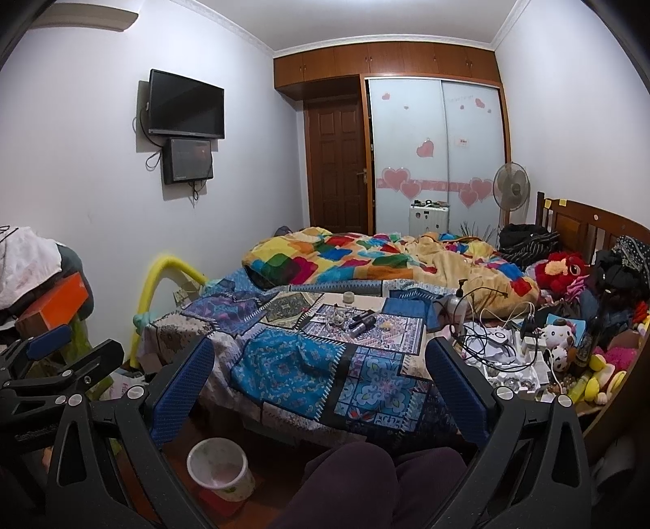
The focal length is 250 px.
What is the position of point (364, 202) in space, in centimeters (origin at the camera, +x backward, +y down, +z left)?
(-299.8, -83.0, -58.2)

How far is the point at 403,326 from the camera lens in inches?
25.30

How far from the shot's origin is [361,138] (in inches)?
107.52

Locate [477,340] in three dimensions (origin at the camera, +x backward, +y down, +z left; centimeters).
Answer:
(-64.3, 22.3, -50.1)

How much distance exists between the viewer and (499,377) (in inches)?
17.91

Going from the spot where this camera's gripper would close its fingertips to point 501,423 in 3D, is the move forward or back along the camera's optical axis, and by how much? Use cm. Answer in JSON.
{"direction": "back", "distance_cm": 7.5}

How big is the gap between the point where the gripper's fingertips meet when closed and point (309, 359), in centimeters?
47.4

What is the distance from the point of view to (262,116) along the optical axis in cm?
213.0

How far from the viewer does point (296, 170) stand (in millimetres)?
3028

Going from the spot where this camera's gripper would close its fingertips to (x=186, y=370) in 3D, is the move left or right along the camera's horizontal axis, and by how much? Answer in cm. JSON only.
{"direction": "left", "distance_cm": 5.8}

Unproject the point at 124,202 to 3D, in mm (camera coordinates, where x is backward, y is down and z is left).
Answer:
(-982, -347, 1001)

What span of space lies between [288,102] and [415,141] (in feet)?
5.42

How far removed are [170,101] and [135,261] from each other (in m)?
0.95

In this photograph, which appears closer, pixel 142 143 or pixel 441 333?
pixel 441 333

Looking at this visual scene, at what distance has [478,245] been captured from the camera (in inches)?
50.01

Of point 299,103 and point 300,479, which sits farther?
point 299,103

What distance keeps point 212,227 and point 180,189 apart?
40.1 centimetres

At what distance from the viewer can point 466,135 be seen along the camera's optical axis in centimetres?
187.3

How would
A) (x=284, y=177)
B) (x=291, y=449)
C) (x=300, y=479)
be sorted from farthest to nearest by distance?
(x=284, y=177) → (x=291, y=449) → (x=300, y=479)

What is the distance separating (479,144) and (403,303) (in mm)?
2173

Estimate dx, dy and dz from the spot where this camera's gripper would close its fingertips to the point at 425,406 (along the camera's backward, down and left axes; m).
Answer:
(-0.318, 0.259, -0.232)

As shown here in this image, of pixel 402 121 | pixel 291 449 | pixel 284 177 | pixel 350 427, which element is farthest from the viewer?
pixel 284 177

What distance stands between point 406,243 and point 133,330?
1.67 metres

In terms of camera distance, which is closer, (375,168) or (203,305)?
(203,305)

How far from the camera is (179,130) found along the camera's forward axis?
45.75 inches

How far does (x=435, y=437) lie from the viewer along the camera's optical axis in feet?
1.36

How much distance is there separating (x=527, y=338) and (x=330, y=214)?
2866 millimetres
